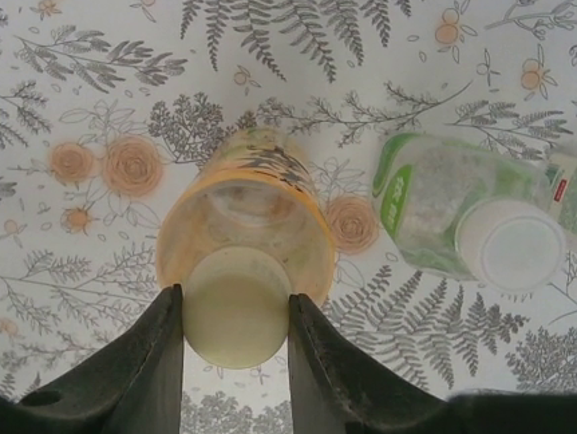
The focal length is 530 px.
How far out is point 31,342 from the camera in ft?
1.213

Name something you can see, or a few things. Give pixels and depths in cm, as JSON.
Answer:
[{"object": "cap", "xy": [236, 311], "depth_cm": 13.5}]

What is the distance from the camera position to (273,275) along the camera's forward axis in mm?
140

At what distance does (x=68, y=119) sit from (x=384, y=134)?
0.203 metres

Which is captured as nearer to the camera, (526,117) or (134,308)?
(526,117)

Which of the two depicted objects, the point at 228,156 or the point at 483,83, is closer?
the point at 228,156

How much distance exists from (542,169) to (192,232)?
0.259 m

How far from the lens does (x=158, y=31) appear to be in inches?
12.68

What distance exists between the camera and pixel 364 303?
0.363 m

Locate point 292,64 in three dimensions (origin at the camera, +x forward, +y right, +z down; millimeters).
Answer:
(327, 2, -93)

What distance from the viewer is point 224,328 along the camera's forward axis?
13.5cm

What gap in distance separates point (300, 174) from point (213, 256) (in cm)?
6.8

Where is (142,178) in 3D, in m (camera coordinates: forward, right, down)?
(0.343, -0.097, -0.025)

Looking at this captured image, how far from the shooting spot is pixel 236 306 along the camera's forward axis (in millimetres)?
134

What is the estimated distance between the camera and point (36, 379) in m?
0.377

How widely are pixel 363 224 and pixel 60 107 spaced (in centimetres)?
21.1

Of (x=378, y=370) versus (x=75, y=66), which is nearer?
(x=378, y=370)

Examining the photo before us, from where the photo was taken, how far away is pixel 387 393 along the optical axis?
78 millimetres
